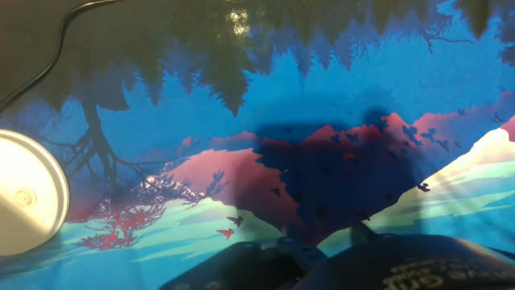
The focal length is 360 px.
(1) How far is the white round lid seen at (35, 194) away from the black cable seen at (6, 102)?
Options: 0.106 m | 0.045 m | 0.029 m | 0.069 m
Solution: 0.106 m
